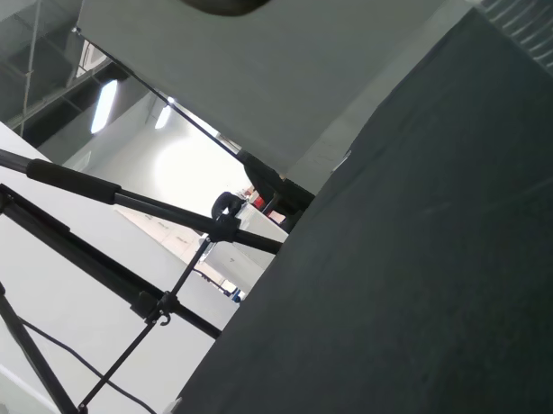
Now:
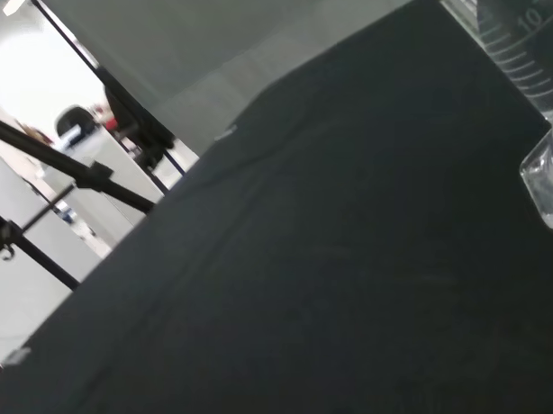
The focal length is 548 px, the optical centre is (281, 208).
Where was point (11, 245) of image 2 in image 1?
[169, 313]
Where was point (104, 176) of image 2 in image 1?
[233, 225]
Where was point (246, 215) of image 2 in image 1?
[356, 217]
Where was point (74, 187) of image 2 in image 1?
[209, 242]
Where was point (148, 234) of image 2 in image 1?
[276, 268]
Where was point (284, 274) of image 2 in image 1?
[389, 251]
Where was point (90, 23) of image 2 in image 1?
[217, 110]
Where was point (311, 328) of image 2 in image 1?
[416, 290]
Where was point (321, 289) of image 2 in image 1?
[425, 250]
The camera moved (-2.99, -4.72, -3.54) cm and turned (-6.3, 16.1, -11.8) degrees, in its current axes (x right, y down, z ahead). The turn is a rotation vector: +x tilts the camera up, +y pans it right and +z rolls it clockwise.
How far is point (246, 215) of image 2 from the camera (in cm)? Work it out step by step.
Same point in image 1: (356, 217)
Lens distortion: small
Corrected for the turn = (356, 217) rotated by (6.3, -16.1, 11.8) degrees = (205, 156)
Shift in y = 156 - 215 = -59 px
Pixels from centre = 156 - 208 = -52 px
Depth = (focal length · move down - pixels from centre · move ahead) / shift = (548 · (-4.72) - (-52) · (-3.54)) / (-59) = (-2586.56 - 184.08) / (-59) = -2770.64 / (-59) = 47.0 cm
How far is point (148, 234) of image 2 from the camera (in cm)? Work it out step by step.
Same point in image 1: (276, 268)
Lens distortion: small
Corrected for the turn = (276, 268) rotated by (6.3, -16.1, 11.8) degrees = (112, 190)
Shift in y = 190 - 234 = -44 px
Pixels from centre = 190 - 208 = -18 px
Depth = (focal length · move down - pixels from centre · move ahead) / shift = (548 · (-4.72) - (-18) · (-3.54)) / (-44) = (-2586.56 - 63.72) / (-44) = -2650.28 / (-44) = 60.2 cm
